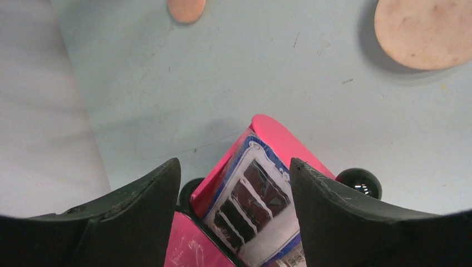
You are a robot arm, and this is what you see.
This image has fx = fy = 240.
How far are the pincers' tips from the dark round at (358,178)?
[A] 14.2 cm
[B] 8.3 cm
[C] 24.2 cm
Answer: B
